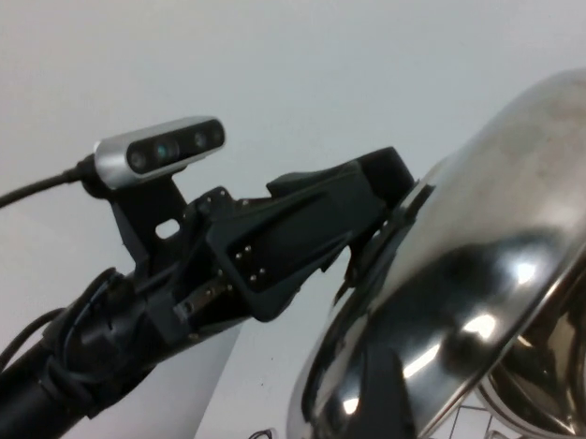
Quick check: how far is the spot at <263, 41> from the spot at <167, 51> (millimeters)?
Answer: A string stretched from the spot at <263, 41> to the spot at <167, 51> would measure 105 mm.
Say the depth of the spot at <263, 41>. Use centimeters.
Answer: The distance between the lens and the spot at <263, 41> is 61.2 cm.
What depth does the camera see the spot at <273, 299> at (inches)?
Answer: In this image, the depth of the spot at <273, 299> is roughly 8.8 in.
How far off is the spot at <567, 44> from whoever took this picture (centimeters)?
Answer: Looking through the camera, the spot at <567, 44> is about 48.8 cm away.
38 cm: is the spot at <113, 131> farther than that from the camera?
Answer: yep
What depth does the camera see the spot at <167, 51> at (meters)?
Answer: From where the picture was taken, the spot at <167, 51> is about 0.620 m away.
